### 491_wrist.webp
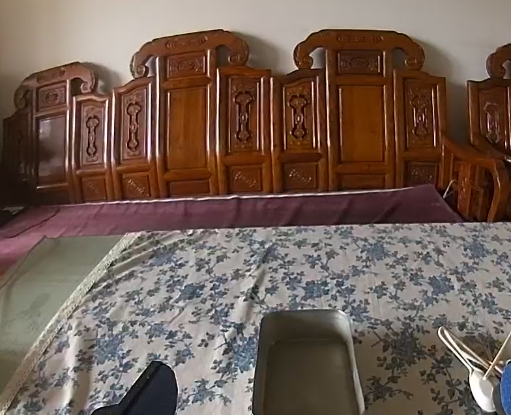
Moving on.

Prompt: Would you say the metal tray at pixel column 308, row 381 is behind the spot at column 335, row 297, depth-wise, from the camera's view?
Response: no

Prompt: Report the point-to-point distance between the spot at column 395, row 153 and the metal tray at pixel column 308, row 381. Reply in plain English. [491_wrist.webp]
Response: Straight-line distance, the spot at column 395, row 153 to the metal tray at pixel column 308, row 381: 120.9 centimeters.

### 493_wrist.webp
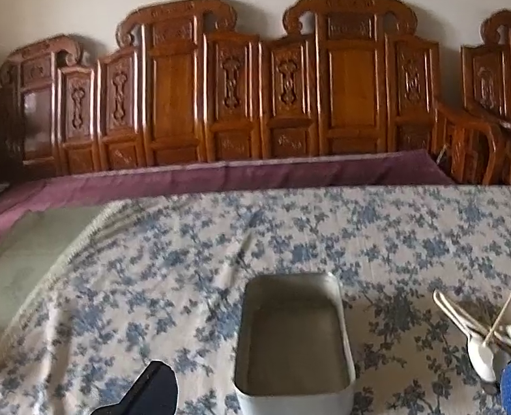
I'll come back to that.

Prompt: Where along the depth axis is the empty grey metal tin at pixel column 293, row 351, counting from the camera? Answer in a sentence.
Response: From the lens, the empty grey metal tin at pixel column 293, row 351 is about 46.4 centimeters away.

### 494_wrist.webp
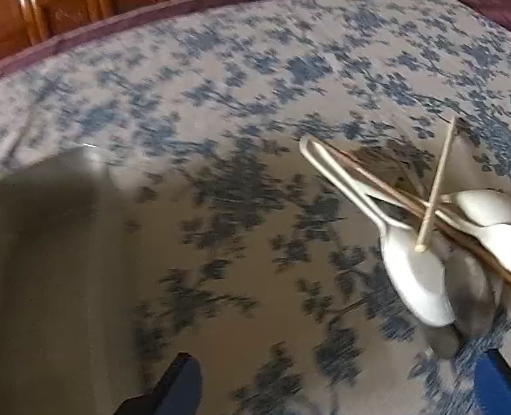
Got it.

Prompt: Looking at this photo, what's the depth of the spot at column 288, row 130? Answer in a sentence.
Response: In camera coordinates, the spot at column 288, row 130 has a depth of 33.3 centimeters.

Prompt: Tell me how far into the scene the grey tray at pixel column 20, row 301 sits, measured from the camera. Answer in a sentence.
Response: The distance between the lens and the grey tray at pixel column 20, row 301 is 24.2 centimeters.

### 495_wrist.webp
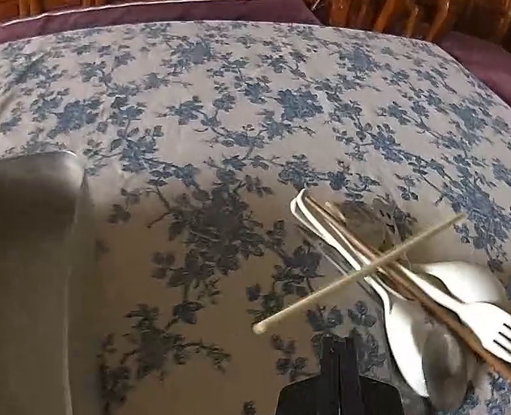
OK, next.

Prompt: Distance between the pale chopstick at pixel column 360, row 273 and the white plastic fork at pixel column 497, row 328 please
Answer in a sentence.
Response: Measured in 3D, the distance from the pale chopstick at pixel column 360, row 273 to the white plastic fork at pixel column 497, row 328 is 9.0 centimeters.

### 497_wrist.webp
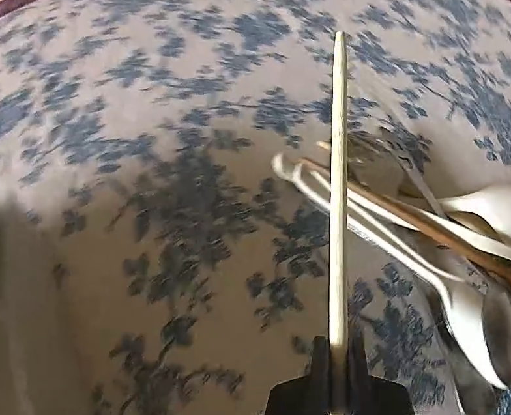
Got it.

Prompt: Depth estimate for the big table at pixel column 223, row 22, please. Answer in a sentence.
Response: The estimated depth of the big table at pixel column 223, row 22 from the camera is 34.0 centimeters.

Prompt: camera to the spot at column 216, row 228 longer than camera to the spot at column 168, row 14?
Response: no

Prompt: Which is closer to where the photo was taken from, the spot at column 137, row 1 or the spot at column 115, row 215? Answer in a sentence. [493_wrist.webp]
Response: Between the spot at column 137, row 1 and the spot at column 115, row 215, the one that comes first in depth is the spot at column 115, row 215.

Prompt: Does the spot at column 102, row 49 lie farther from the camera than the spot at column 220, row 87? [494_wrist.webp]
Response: yes

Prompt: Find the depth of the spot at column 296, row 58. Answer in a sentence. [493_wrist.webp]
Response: Relative to the camera, the spot at column 296, row 58 sits at a depth of 147.5 centimeters.

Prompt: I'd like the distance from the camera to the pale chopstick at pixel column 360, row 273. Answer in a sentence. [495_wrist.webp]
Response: The camera sees the pale chopstick at pixel column 360, row 273 at a depth of 22.7 centimeters.

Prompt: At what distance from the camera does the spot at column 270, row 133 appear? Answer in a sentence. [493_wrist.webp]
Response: The spot at column 270, row 133 lies at roughly 153.9 centimeters from the camera.

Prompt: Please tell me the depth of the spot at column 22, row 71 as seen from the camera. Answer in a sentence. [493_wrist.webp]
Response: The estimated depth of the spot at column 22, row 71 from the camera is 162.3 centimeters.

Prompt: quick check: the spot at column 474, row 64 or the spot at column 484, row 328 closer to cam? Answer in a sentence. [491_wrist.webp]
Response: The nearer to the camera, of the spot at column 474, row 64 and the spot at column 484, row 328, is the spot at column 484, row 328.

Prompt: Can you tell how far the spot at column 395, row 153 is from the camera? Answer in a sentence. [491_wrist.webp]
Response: The spot at column 395, row 153 lies at roughly 149.9 centimeters from the camera.

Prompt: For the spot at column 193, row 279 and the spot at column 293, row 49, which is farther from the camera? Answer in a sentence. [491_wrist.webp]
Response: Between the spot at column 193, row 279 and the spot at column 293, row 49, the one lying at greater depth is the spot at column 293, row 49.

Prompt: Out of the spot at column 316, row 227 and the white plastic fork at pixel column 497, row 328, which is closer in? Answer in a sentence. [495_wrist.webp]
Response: Of the spot at column 316, row 227 and the white plastic fork at pixel column 497, row 328, the camera is closer to the white plastic fork at pixel column 497, row 328.

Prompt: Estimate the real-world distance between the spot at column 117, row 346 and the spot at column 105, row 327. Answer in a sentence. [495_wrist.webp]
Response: The segment joining the spot at column 117, row 346 and the spot at column 105, row 327 has a length of 1.5 centimeters.

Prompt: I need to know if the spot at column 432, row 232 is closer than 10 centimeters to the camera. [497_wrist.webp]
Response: no

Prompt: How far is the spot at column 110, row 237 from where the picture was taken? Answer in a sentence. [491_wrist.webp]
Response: The estimated depth of the spot at column 110, row 237 from the camera is 101.0 centimeters.

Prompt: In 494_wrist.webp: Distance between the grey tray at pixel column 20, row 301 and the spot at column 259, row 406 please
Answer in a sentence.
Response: Going straight from the grey tray at pixel column 20, row 301 to the spot at column 259, row 406 covers 18.2 centimeters.

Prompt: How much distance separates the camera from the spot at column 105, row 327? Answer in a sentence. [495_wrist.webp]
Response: The estimated depth of the spot at column 105, row 327 from the camera is 21.1 centimeters.

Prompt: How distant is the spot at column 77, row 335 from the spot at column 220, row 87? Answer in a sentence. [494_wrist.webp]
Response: The estimated distance from the spot at column 77, row 335 to the spot at column 220, row 87 is 27.7 centimeters.

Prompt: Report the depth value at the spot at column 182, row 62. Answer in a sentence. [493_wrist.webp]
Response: The estimated depth of the spot at column 182, row 62 from the camera is 153.4 centimeters.

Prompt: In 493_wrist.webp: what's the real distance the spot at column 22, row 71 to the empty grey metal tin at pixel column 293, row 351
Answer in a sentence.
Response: From the spot at column 22, row 71 to the empty grey metal tin at pixel column 293, row 351 it is 186.4 centimeters.

